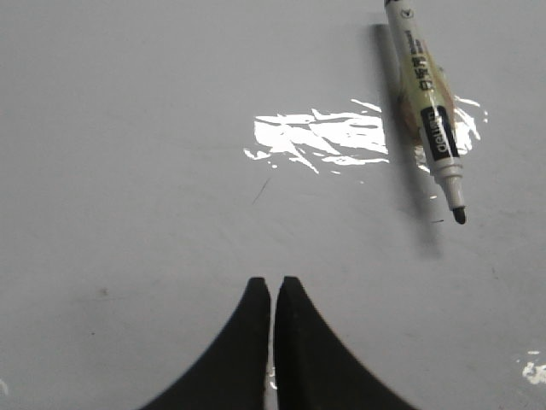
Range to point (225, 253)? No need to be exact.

20 cm.

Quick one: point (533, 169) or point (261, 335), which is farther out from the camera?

Point (533, 169).

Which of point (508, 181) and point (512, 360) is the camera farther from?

Point (508, 181).

